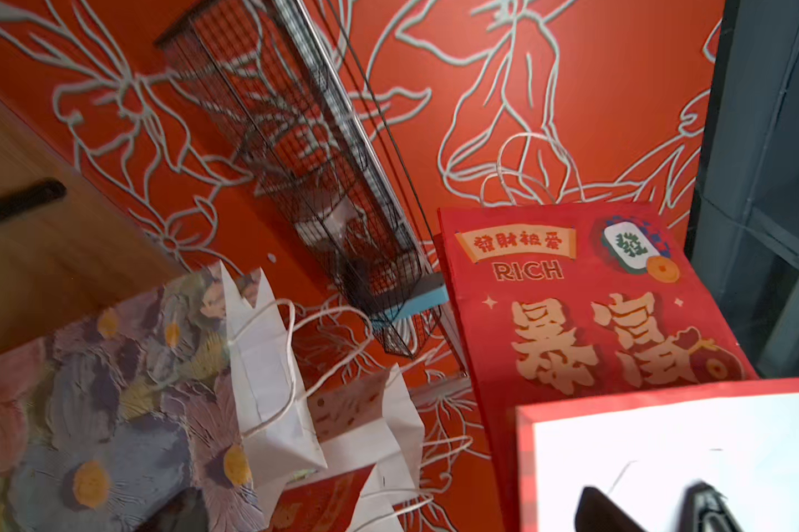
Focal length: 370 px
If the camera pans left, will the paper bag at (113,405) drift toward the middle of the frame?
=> Yes
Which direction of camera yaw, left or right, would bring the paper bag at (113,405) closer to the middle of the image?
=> Left
